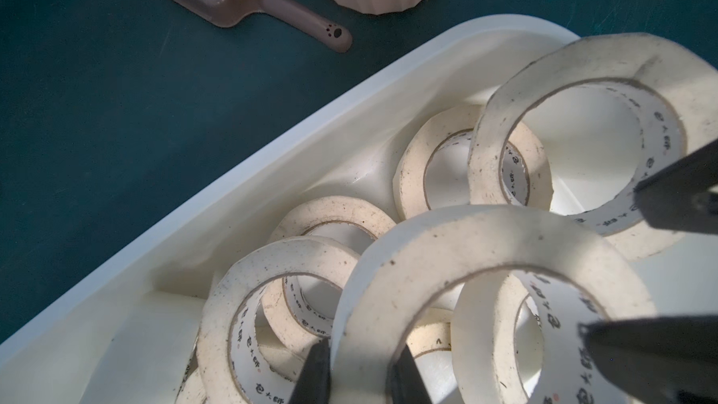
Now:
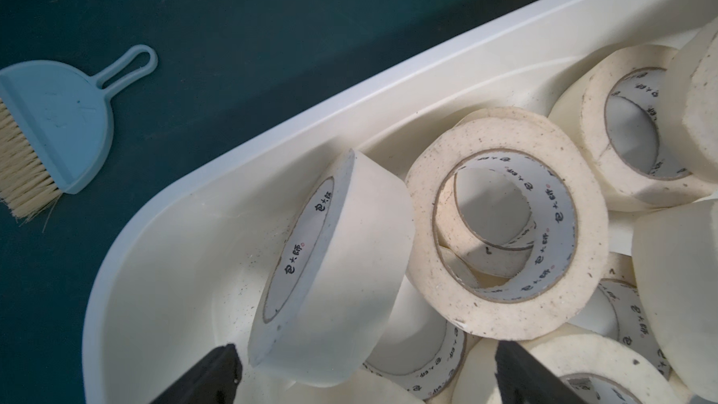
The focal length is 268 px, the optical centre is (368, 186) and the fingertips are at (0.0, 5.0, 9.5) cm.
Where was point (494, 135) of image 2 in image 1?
[279, 261]
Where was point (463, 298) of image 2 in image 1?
out of view
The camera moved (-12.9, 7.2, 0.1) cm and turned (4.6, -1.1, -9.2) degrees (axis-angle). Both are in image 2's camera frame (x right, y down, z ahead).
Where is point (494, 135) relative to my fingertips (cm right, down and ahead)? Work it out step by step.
In image 1: (279, 261)
Lens distortion: small
Corrected for the turn = (279, 261) rotated by (-4.6, 1.1, 9.2) degrees = (270, 269)
Parallax in x = 270 - 494 = -224 px
Pixels from centre = 270 - 368 = -98 px
Depth = (focal length × move right - pixels from centre × move ahead) / parallax = (268 × (-12.9) - (-98) × 0.1) / (-224) = (-3457.2 - (-9.8)) / (-224) = -3447.4 / (-224) = 15.4 cm
Right of the camera = (x - centre x) × depth / focal length = (494 - 368) × 15.4 / 268 = 7.2 cm
Down from the camera = (y - centre y) × depth / focal length = (135 - 186) × 15.4 / 268 = -2.9 cm
From the fingertips = (right, down, depth) - fingertips = (7.2, -2.9, 15.4) - (0.0, 5.0, 9.5) = (7.2, -7.9, 5.9) cm
Between the fingers? no
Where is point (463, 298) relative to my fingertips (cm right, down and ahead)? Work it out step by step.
In image 1: out of view, so can't triangulate
Depth by eye ≈ 14.2 cm
Right of the camera ≈ 5.0 cm
Down from the camera ≈ 5.5 cm
From the fingertips = (right, down, depth) - fingertips = (5.0, 5.5, 14.2) - (0.0, 5.0, 9.5) = (5.0, 0.5, 4.7) cm
Between the fingers? no
